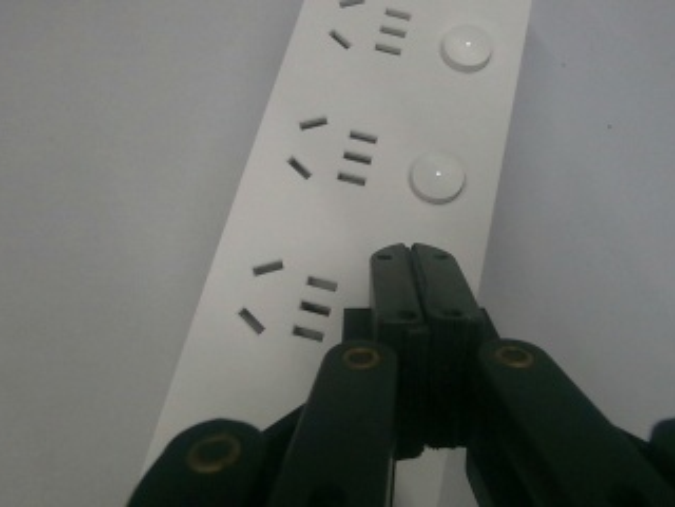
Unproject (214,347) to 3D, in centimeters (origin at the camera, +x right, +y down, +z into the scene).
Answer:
(-3.0, 2.3, 11.3)

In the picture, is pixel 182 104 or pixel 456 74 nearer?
pixel 456 74

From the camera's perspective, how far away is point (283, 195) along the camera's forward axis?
12.2 centimetres

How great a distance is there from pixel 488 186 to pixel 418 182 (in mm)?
19

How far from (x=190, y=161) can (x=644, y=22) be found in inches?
7.17

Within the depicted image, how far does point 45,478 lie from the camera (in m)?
0.13

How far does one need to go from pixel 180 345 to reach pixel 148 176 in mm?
58

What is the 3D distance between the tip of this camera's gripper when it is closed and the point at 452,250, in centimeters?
1.8

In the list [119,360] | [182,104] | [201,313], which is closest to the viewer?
[201,313]

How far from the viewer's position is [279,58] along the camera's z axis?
0.17 meters

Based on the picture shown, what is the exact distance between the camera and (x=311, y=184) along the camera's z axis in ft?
0.40

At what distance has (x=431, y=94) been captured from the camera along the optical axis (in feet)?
0.43

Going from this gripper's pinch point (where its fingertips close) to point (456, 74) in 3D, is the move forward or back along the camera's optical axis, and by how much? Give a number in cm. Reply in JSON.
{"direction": "forward", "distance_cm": 1.9}

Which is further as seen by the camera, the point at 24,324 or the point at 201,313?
the point at 24,324

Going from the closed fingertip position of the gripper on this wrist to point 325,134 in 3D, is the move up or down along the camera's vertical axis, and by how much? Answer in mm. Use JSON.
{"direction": "up", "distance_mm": 39}

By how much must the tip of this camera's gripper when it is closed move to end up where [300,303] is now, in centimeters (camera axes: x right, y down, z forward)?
(-2.3, 0.6, 0.3)

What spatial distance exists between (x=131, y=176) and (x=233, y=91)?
46 millimetres

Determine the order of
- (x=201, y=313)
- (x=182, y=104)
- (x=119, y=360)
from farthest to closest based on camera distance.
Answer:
1. (x=182, y=104)
2. (x=119, y=360)
3. (x=201, y=313)

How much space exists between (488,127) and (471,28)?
0.107 ft

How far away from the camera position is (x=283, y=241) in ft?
0.39

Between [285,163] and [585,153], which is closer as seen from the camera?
[285,163]

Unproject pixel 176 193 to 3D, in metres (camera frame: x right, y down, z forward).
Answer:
(-0.054, -0.020, 0.156)

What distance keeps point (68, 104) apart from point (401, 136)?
12.0 centimetres

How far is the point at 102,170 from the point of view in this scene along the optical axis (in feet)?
0.52

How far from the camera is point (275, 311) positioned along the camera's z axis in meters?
0.12

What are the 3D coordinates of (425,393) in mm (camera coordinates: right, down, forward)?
(14, 23, 74)

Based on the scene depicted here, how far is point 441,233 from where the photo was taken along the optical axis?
0.12 m
